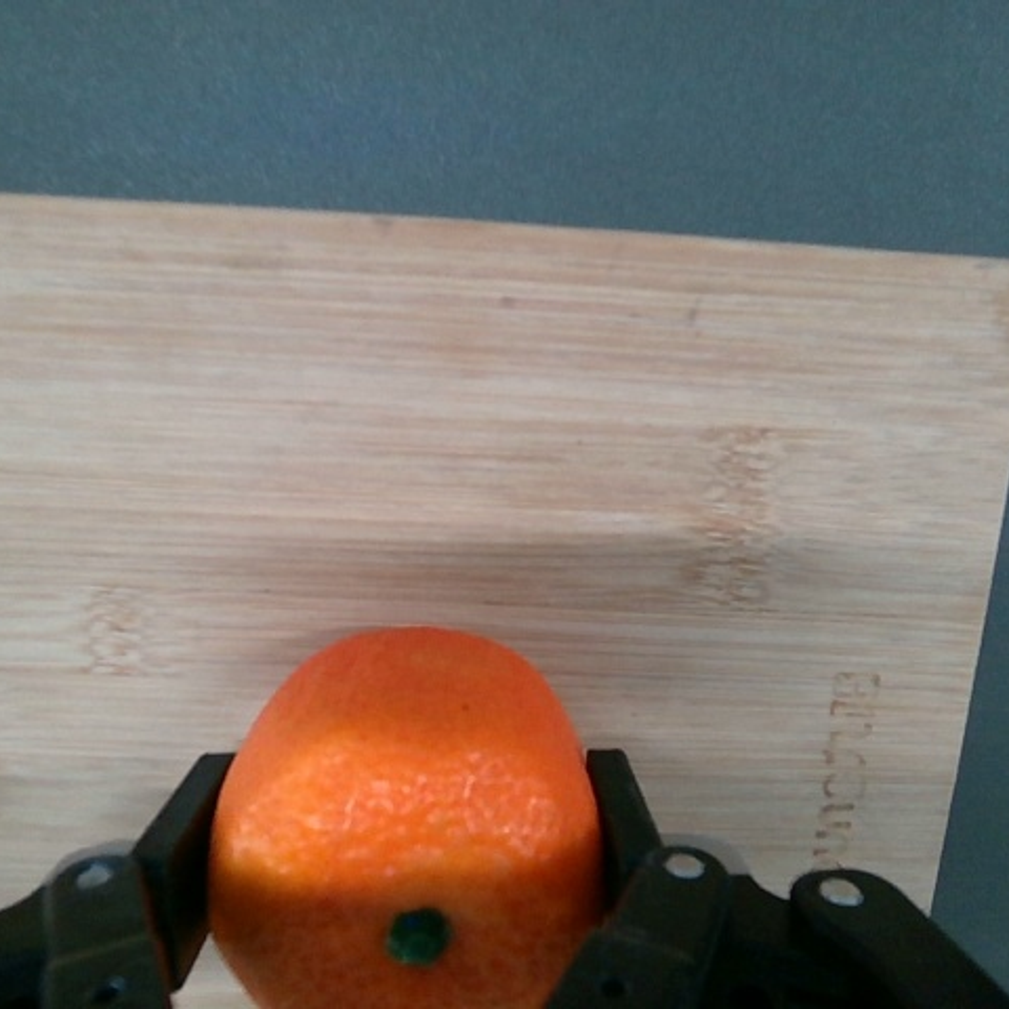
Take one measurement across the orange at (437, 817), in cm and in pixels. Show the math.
Real size ≈ 5.8 cm
Edges: (215, 817), (595, 817)
Size in pixels = 595 − 215 = 380 px
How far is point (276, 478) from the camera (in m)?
0.158
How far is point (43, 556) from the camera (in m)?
0.160
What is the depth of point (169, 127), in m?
0.157
